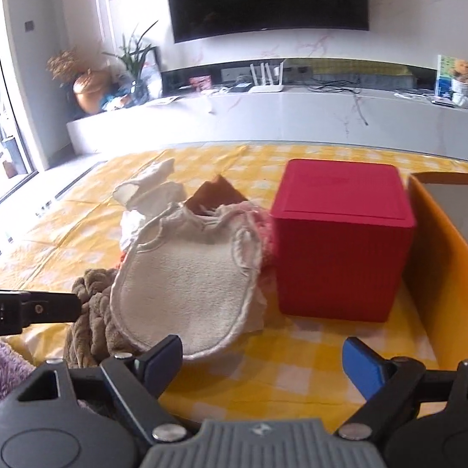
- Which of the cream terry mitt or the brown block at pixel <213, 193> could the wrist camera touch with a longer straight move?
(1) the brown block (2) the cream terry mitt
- (1) the brown block
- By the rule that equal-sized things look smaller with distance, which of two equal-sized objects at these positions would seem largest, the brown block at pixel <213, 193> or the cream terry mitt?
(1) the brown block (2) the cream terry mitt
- (2) the cream terry mitt
